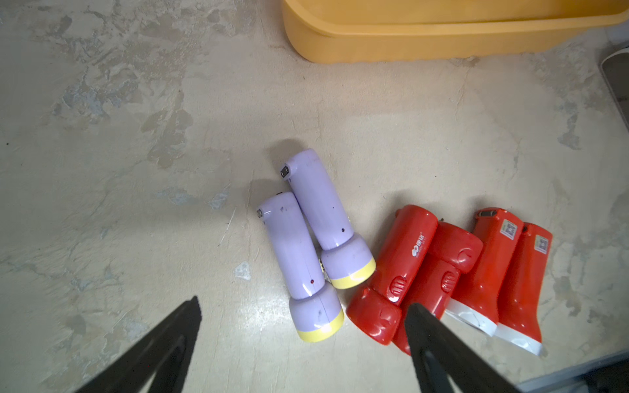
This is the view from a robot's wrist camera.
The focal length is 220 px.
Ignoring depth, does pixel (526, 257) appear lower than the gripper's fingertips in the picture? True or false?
false
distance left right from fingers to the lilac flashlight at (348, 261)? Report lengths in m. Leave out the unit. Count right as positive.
+0.037
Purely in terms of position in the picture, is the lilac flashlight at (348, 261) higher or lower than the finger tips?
higher
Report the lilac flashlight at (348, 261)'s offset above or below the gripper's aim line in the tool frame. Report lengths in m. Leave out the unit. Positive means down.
+0.048
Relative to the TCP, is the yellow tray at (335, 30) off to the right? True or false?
true
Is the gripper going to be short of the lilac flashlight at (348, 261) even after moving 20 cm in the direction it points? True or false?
false
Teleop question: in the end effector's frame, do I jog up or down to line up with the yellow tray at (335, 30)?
up
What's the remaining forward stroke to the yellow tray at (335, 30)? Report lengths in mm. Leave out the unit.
131
